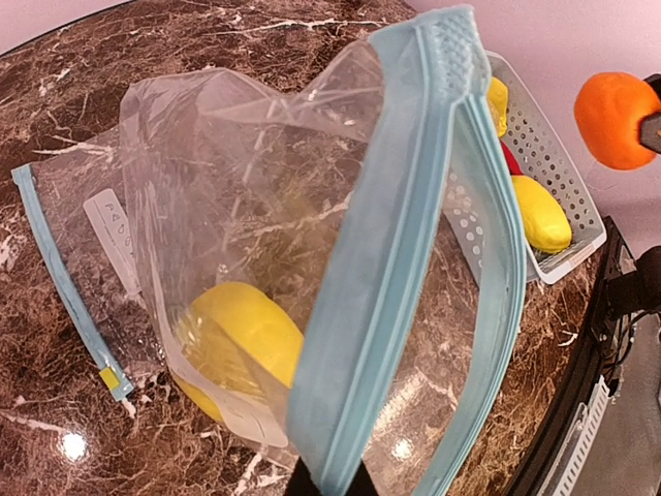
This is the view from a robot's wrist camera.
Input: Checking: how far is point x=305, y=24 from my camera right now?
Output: ~407 mm
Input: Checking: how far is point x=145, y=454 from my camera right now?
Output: ~193 mm
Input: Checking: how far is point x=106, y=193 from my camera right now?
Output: ~244 mm
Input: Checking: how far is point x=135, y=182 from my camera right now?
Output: ~257 mm
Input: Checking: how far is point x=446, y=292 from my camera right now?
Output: ~327 mm
